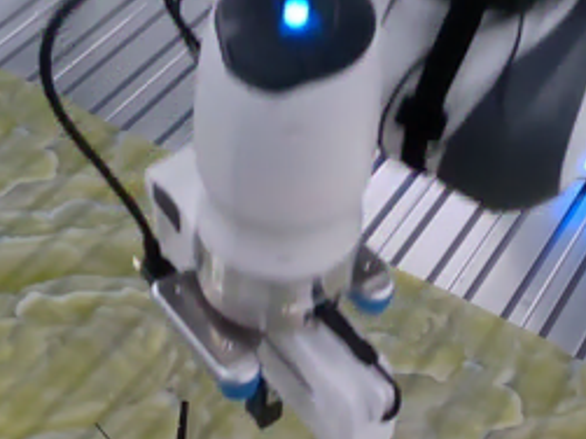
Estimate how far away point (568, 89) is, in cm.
50.1
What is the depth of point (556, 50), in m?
0.504
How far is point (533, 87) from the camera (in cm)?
49.9
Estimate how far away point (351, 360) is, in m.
0.559
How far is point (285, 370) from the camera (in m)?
0.606
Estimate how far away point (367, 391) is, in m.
0.563
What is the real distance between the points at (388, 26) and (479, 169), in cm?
8.2
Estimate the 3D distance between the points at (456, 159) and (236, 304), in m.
0.138
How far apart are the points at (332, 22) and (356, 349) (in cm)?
17.9
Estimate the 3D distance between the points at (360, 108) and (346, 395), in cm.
16.9
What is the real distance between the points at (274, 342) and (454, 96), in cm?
18.2
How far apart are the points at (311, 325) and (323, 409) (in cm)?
4.7
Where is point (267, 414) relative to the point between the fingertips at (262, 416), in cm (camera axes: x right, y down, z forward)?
0.5, -0.4, -2.3
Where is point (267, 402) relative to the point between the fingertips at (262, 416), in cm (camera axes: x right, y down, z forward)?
0.8, -1.3, -4.6
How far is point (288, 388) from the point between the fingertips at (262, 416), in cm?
12.1
